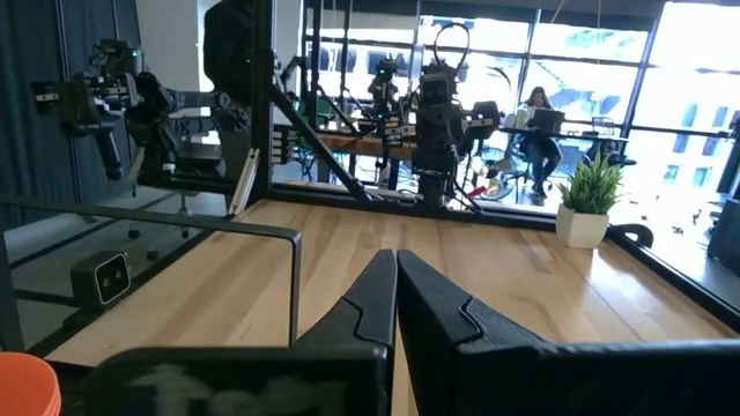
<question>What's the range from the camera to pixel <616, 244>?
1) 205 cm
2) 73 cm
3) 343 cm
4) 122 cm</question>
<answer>2</answer>
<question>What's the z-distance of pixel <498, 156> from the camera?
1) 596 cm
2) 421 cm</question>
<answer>2</answer>
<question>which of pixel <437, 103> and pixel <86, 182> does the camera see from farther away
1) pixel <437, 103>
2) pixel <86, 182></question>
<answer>2</answer>
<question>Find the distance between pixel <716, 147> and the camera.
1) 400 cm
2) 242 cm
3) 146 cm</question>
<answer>1</answer>
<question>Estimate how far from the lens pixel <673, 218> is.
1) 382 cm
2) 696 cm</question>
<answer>1</answer>
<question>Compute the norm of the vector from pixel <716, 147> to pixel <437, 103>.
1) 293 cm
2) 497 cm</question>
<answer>2</answer>
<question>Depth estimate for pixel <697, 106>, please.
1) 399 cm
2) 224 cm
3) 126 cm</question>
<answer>1</answer>
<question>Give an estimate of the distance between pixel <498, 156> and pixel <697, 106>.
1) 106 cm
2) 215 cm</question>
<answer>2</answer>
